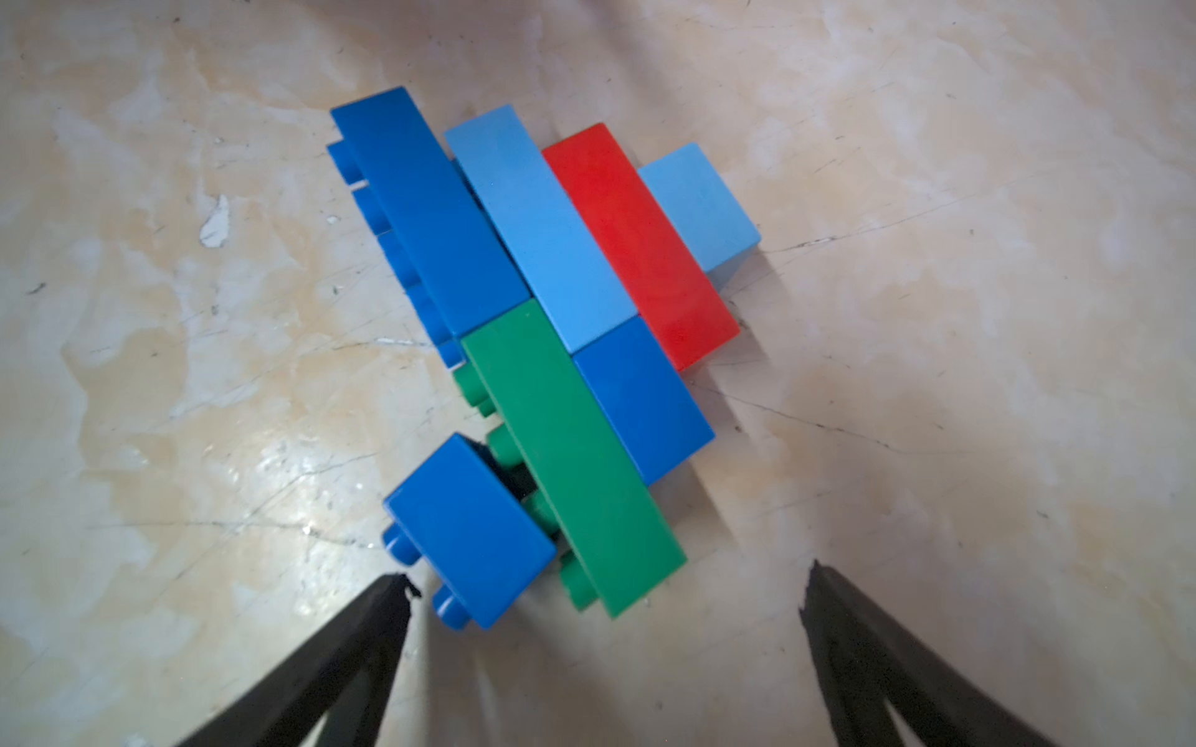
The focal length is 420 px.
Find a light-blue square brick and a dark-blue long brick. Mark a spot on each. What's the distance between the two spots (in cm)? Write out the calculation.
Light-blue square brick: pixel (702, 207), depth ≈ 11.2 cm
Dark-blue long brick: pixel (427, 213), depth ≈ 10.2 cm
Difference in the image plane ≈ 6.9 cm
Depth difference = 11.2 − 10.2 = 1.0 cm
Distance = √(difference in the image plane² + depth difference²) = √(6.9² + 1.0²) = 7.0 cm
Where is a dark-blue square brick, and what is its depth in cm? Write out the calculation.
Pixel: (641, 401)
Opposite edges: (603, 336), (682, 461)
Size in pixels = √((682 − 603)² + (461 − 336)²) = 148 px
Actual size ≈ 3.2 cm
Distance from the camera = focal length × actual size / size in pixels = 420 × 3.2 / 148 = 9.1 cm
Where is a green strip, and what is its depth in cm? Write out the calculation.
Pixel: (569, 452)
Opposite edges: (497, 318), (649, 591)
Size in pixels = √((649 − 497)² + (591 − 318)²) = 312 px
Actual size ≈ 6.5 cm
Distance from the camera = focal length × actual size / size in pixels = 420 × 6.5 / 312 = 8.8 cm
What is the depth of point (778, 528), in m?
0.121
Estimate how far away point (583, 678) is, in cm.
10.8
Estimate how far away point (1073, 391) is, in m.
0.141
